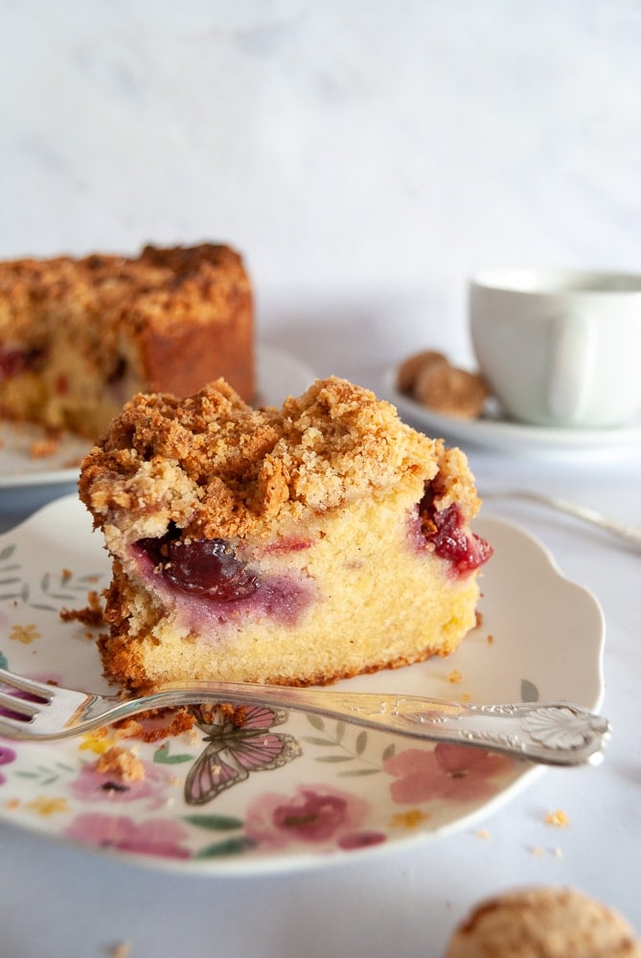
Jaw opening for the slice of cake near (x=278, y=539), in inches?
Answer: about 4 inches
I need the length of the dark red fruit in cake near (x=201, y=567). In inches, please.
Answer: about 1 inch
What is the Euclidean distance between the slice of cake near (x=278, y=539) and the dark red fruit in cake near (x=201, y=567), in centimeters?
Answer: about 2 centimeters
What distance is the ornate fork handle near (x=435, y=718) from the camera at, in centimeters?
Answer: about 28 centimeters
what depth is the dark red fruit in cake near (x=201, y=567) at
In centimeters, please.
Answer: about 30 centimeters
